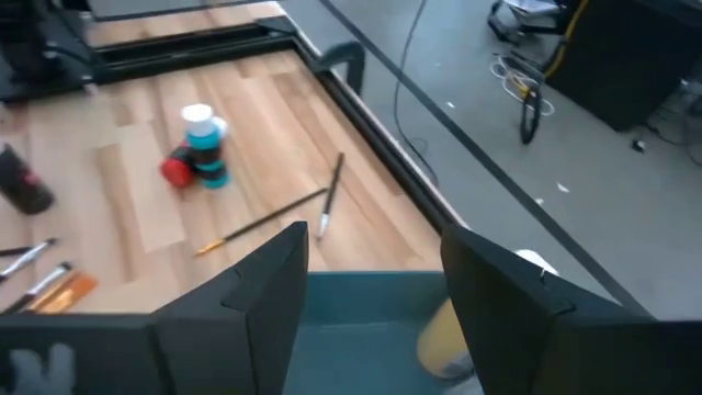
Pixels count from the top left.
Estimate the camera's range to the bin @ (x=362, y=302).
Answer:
The distance between the lens and the bin @ (x=362, y=302) is 0.308 m.
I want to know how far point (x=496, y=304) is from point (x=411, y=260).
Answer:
The 3D distance between point (x=496, y=304) and point (x=411, y=260) comes to 0.312 m.
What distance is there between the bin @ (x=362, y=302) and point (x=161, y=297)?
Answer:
The Euclidean distance from the bin @ (x=362, y=302) to point (x=161, y=297) measures 0.188 m.
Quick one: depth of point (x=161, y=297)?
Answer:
The range from the camera to point (x=161, y=297) is 0.330 m.
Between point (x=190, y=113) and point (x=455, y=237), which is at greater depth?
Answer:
Given point (x=190, y=113) and point (x=455, y=237), the farther one from the lens is point (x=190, y=113).
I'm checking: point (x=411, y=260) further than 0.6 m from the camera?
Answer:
No.
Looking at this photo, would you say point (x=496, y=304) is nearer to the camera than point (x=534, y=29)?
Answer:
Yes.
